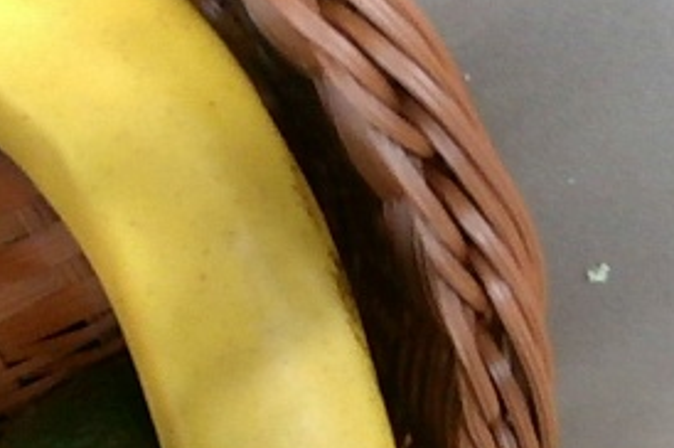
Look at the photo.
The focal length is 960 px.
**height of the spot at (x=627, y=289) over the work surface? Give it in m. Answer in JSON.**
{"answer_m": 0.000}

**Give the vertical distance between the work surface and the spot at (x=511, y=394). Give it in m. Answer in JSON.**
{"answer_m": 0.066}

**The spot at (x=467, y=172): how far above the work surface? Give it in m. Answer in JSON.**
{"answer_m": 0.070}

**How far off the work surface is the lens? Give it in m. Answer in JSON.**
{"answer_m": 0.196}

